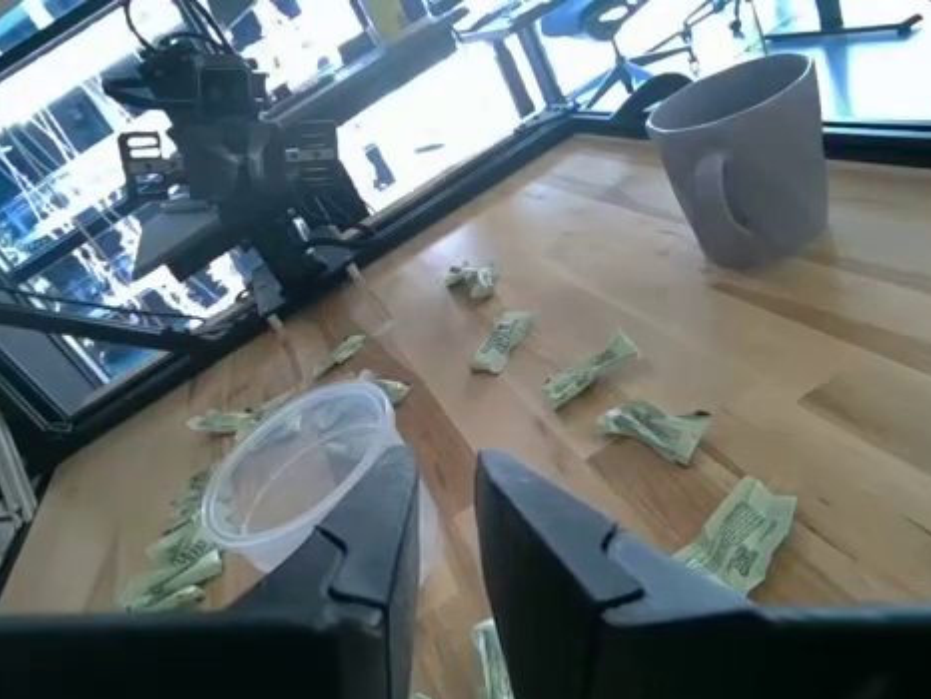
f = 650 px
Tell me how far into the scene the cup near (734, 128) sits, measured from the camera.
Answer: 33.7 cm from the camera.
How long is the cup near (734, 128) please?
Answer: Around 11.9 cm long.
